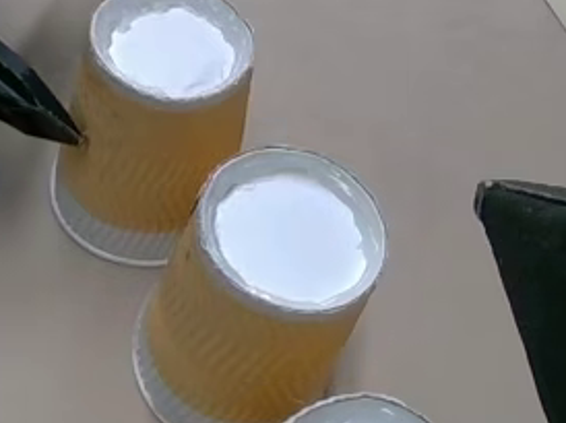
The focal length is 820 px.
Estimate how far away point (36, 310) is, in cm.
29.0
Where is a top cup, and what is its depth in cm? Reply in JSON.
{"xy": [168, 67], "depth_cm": 25.8}
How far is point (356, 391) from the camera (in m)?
0.287
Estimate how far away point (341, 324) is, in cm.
22.3
